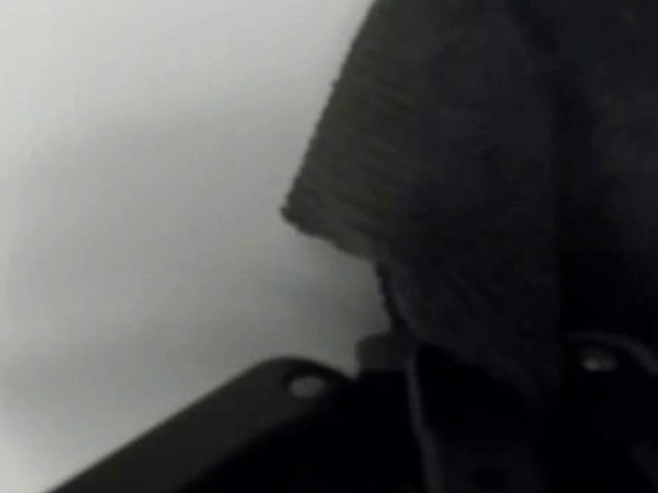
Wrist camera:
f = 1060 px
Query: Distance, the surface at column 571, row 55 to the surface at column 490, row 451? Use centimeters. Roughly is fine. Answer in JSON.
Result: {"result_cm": 6}
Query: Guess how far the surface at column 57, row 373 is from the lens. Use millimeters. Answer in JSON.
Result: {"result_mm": 179}
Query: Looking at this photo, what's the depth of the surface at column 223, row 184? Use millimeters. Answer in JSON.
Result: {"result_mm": 177}
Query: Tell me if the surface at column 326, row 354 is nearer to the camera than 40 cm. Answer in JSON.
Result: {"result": true}
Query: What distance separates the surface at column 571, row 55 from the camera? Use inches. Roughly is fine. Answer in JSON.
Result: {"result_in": 6}
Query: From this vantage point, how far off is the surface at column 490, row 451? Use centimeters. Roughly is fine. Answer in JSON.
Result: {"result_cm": 10}
